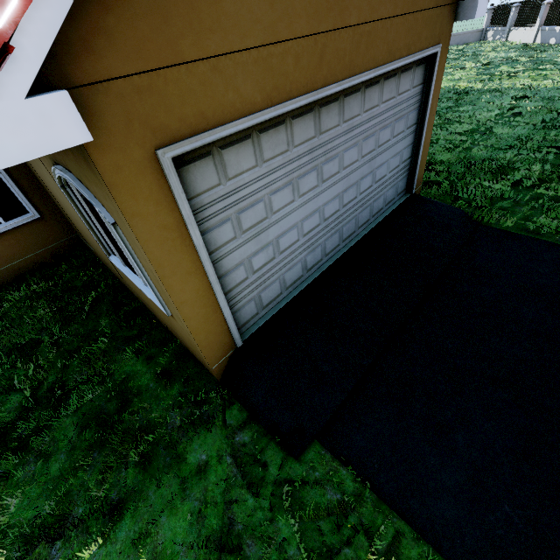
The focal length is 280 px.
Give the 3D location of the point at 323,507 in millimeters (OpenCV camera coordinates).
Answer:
(415, 2186, 2686)

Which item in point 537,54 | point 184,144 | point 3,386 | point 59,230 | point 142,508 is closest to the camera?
point 184,144

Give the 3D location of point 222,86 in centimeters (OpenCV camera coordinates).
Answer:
(-47, -159, 230)

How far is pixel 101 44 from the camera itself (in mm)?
1681

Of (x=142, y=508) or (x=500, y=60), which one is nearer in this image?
(x=142, y=508)

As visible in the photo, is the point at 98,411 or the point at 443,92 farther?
the point at 443,92

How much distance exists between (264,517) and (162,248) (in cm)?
278

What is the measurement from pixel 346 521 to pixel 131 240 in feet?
10.8

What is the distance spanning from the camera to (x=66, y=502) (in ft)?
9.71

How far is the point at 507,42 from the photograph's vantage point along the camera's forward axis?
73.5 feet

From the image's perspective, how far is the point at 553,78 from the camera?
13508mm

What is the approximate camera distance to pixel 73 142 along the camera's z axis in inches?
60.4

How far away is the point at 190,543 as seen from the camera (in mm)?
2662

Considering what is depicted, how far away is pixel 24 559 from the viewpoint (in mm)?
2727

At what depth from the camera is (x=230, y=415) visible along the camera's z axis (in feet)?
11.6

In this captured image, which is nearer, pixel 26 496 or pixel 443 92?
pixel 26 496

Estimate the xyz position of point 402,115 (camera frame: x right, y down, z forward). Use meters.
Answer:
(2.09, -2.82, 4.79)

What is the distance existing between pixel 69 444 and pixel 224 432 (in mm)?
2005

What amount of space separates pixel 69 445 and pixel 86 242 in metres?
4.80

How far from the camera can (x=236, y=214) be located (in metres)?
3.06

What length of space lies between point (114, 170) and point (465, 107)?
14023 millimetres

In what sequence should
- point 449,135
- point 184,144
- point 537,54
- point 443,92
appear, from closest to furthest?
point 184,144
point 449,135
point 443,92
point 537,54

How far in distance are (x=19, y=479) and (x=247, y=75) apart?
505cm
